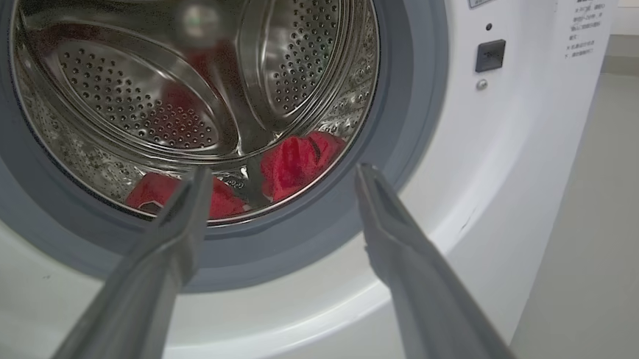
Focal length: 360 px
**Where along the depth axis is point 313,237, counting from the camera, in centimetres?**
Roughly 33.6 cm from the viewpoint.

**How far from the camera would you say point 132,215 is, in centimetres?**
35.6 cm, roughly.

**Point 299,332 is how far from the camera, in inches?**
About 15.2 in from the camera.

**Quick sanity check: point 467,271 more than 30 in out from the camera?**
No.

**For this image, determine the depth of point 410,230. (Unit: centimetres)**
It's about 8.2 cm away.

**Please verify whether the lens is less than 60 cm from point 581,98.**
Yes.

